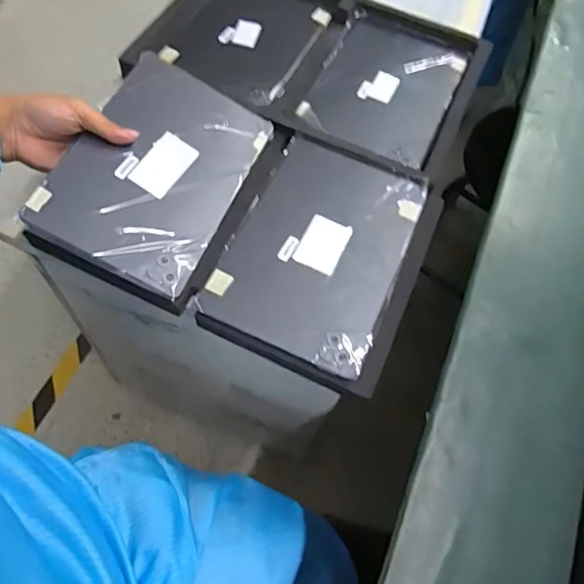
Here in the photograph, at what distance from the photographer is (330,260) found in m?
0.526

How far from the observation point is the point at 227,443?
0.989m

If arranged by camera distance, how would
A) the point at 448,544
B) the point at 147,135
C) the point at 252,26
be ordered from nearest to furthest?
the point at 448,544 < the point at 147,135 < the point at 252,26

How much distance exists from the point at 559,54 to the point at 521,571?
0.524 m

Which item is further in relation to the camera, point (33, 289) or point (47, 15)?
point (47, 15)

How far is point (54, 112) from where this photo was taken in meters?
0.475

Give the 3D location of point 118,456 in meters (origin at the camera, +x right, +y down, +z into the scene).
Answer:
(-0.174, 0.165, 0.506)

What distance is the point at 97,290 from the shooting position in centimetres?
60.6

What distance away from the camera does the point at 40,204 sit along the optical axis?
0.466m

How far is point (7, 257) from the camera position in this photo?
1153mm

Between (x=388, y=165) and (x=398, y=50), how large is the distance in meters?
0.222

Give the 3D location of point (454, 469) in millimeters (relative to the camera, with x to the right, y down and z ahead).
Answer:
(114, 125, 362)

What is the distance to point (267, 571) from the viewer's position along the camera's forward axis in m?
0.475

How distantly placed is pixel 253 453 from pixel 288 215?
0.586 metres

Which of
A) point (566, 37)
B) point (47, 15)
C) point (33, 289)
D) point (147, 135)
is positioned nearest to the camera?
point (147, 135)

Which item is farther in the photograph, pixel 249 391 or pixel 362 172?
pixel 249 391

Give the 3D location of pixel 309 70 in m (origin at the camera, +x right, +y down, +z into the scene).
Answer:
(0.023, -0.298, 0.670)

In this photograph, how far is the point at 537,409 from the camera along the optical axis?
0.377 metres

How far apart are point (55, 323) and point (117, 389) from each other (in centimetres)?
22.1

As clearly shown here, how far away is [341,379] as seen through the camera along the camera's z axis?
47.6cm

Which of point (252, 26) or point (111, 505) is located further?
point (252, 26)

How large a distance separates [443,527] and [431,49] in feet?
2.046

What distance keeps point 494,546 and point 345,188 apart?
37.1cm
